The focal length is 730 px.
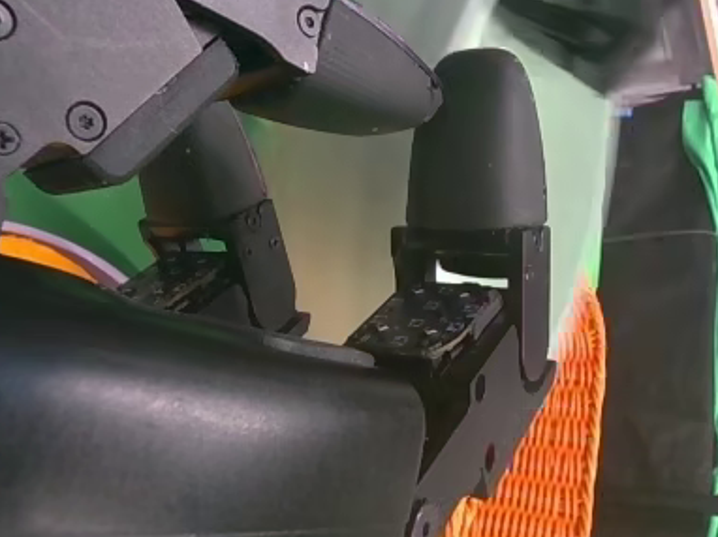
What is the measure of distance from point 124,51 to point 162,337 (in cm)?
4.1

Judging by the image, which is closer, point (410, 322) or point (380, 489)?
point (380, 489)

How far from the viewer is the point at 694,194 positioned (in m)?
1.16

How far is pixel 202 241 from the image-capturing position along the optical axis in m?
0.18

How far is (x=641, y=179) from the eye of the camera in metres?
1.22

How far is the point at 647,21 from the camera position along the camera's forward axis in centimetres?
22.7

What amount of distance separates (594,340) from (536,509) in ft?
0.45

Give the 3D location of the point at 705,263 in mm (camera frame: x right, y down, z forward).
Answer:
(535, -6, 1080)

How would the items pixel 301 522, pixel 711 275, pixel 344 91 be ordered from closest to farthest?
pixel 301 522, pixel 344 91, pixel 711 275

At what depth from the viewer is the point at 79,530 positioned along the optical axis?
0.225ft

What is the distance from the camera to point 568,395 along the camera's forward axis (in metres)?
0.52

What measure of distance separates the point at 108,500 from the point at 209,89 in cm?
6.1

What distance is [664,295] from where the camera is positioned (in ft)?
3.56

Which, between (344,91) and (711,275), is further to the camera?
(711,275)

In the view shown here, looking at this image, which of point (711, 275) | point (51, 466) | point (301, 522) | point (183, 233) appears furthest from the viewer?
point (711, 275)

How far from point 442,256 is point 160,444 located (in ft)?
0.32

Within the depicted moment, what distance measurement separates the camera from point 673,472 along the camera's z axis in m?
0.93

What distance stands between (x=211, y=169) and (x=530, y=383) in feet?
0.28

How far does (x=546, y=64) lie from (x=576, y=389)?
31.0 cm

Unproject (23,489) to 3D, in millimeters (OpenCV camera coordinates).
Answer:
(-28, 19, 66)

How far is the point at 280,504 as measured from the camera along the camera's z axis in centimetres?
8.4

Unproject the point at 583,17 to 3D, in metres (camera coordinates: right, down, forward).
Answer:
(0.075, -0.084, 0.234)

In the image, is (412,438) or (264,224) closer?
(412,438)
